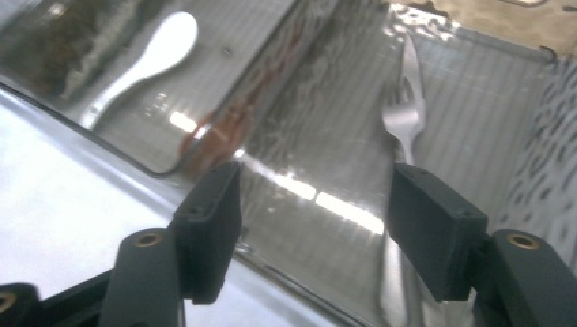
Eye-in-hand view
Between the silver fork seen at column 407, row 115 and pixel column 226, row 220, the one more in the foreground is pixel column 226, row 220.
Measured point to point, the silver fork seen at column 407, row 115 and pixel column 52, row 259 are 28.8 centimeters apart.
The image puts pixel column 196, row 235 at a depth of 6.7 centimeters.
